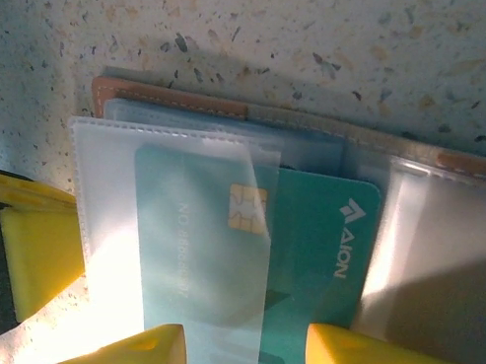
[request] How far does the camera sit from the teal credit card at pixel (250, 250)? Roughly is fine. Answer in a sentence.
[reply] The distance from the camera to the teal credit card at pixel (250, 250) is 10cm.
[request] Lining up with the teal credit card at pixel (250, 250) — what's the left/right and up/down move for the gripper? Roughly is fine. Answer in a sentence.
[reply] In the plane normal to the approach direction, the tool must move to align with the teal credit card at pixel (250, 250) by 0cm right and 2cm up.
